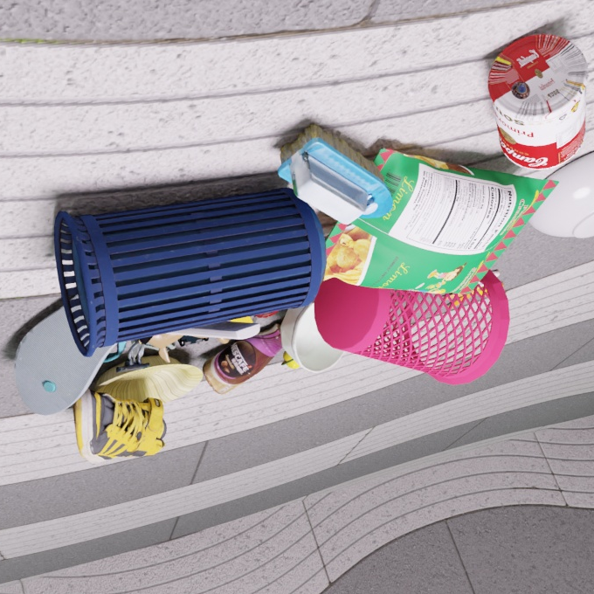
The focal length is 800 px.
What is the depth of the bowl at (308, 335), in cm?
115.5
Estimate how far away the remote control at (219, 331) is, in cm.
85.2
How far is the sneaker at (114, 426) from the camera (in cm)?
114.8
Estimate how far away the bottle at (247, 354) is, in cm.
121.8
